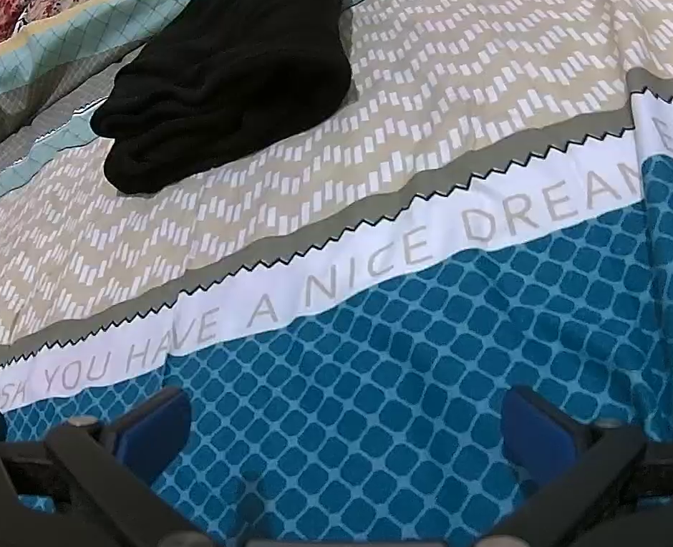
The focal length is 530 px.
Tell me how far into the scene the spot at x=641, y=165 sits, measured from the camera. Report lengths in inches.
around 7.2 in
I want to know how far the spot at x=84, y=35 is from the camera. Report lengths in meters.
around 0.615 m
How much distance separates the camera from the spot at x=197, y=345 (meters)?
around 0.246 m
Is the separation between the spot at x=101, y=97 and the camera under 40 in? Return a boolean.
true
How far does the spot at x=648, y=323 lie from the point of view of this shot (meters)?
around 0.158 m
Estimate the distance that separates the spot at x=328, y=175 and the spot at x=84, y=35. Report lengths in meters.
around 0.540 m
